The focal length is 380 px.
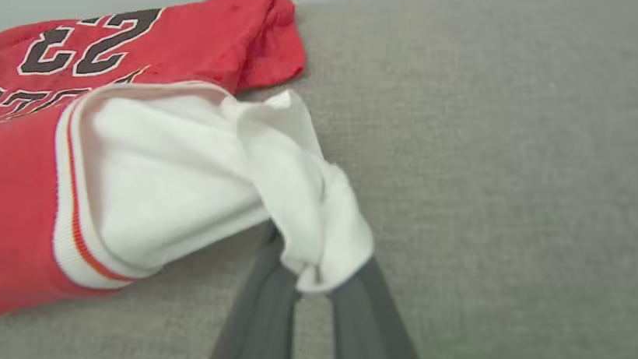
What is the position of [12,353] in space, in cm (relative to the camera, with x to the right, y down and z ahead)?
(-13.2, 7.5, 15.7)

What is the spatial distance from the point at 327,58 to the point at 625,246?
178 millimetres

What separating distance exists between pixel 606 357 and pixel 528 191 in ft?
0.214

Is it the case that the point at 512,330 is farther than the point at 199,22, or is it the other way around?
the point at 199,22

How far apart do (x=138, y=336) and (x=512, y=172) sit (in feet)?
0.565

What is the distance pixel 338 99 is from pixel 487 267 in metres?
0.115

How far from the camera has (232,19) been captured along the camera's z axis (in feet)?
0.888

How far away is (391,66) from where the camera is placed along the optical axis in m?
0.223

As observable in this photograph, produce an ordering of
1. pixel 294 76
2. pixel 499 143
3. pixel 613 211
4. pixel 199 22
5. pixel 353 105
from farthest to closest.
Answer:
pixel 199 22, pixel 294 76, pixel 353 105, pixel 499 143, pixel 613 211

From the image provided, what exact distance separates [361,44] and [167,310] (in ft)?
0.614

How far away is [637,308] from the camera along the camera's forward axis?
132 mm

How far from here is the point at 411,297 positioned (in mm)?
145

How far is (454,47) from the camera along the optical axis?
0.225 meters

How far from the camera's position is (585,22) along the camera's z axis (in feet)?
0.735

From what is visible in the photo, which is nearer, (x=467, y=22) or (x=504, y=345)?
(x=504, y=345)

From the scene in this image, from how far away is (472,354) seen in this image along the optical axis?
13.2 centimetres

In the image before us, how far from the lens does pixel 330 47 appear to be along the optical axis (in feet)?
0.804

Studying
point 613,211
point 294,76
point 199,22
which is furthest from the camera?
point 199,22

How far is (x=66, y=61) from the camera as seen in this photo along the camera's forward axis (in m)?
0.278

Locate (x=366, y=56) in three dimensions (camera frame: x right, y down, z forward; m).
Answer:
(0.029, -0.076, 0.233)

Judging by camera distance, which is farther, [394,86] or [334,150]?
[394,86]

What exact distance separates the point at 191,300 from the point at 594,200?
0.171m

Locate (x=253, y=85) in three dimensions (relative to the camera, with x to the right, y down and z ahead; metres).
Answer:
(-0.041, -0.059, 0.234)
